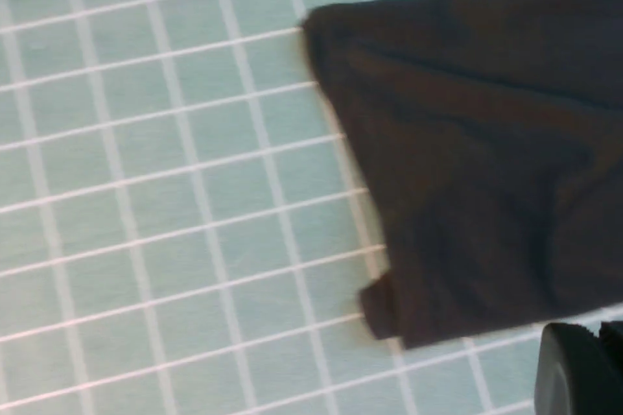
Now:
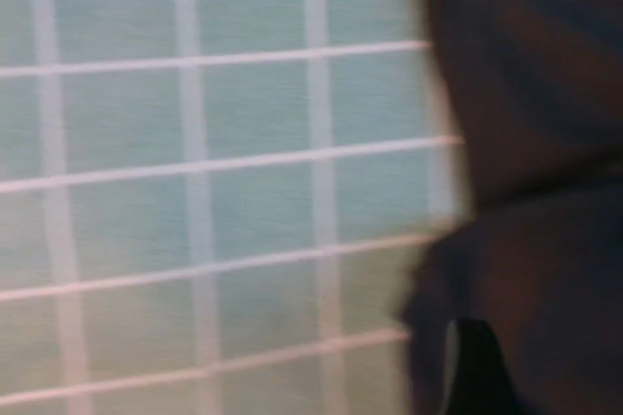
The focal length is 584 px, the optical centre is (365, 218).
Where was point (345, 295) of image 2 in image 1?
[290, 232]
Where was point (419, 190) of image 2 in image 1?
[327, 165]
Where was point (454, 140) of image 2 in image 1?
[343, 133]
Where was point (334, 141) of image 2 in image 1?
[271, 143]
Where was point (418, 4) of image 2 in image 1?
[311, 62]
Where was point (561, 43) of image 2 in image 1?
[391, 68]
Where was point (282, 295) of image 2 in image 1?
[252, 236]
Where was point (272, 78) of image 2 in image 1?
[233, 114]
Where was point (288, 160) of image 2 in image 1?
[247, 157]
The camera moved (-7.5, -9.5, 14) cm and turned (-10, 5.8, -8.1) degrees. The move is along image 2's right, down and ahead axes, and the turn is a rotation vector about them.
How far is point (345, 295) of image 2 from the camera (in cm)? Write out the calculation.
Same point in image 1: (290, 232)
Lens distortion: small
Without the rotation = (290, 232) rotated by (10, -5.8, 8.1) degrees = (234, 114)
Disparity in y = 114 - 295 = -181 px
Pixels from centre = 114 - 218 = -104 px
Depth = (focal length * move down - pixels from centre * move ahead) / disparity = (584 * (-9.5) - (-104) * 14) / (-181) = (-5548 - (-1456)) / (-181) = -4092 / (-181) = 22.6 cm
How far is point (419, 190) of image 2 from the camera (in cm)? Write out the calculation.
Same point in image 1: (327, 165)
Lens distortion: small
Without the rotation = (327, 165) rotated by (10, -5.8, 8.1) degrees = (281, 49)
Disparity in y = 49 - 190 = -141 px
Pixels from centre = 49 - 218 = -169 px
Depth = (focal length * move down - pixels from centre * move ahead) / disparity = (584 * (-9.5) - (-169) * 14) / (-141) = (-5548 - (-2366)) / (-141) = -3182 / (-141) = 22.6 cm
